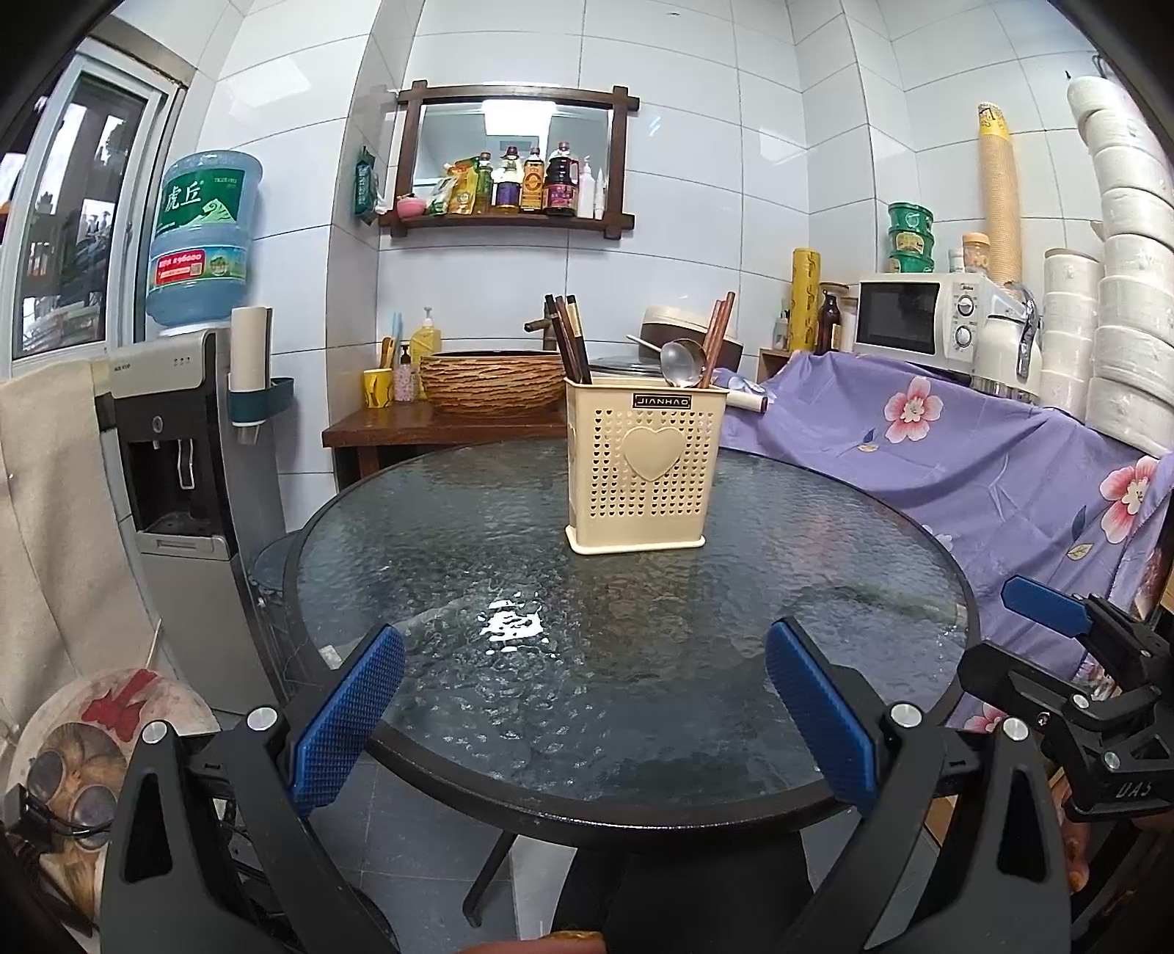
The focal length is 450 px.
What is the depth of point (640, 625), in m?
0.323
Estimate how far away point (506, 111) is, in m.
1.052
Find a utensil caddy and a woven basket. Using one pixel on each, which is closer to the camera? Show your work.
Utensil caddy: at (642, 442), depth ~ 39.1 cm
Woven basket: at (462, 382), depth ~ 95.2 cm
Depths: 39.1 < 95.2
Closer to the camera: utensil caddy
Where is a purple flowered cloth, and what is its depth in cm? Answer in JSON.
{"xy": [939, 472], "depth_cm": 66.3}
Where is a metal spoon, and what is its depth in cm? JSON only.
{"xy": [682, 359], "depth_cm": 41.7}
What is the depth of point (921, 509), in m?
0.685
